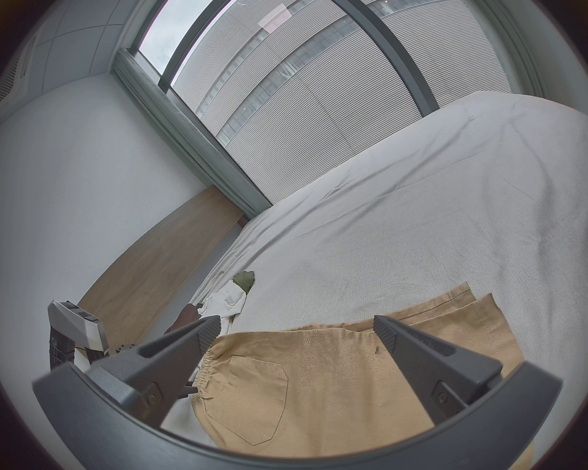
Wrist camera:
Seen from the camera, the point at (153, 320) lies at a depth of 26 inches.
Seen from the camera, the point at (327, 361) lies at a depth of 6 inches.
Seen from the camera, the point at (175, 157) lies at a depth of 47 inches.
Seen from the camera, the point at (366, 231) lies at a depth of 13 inches.
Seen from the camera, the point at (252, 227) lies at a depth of 46 inches.
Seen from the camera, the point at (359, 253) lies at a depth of 12 inches.
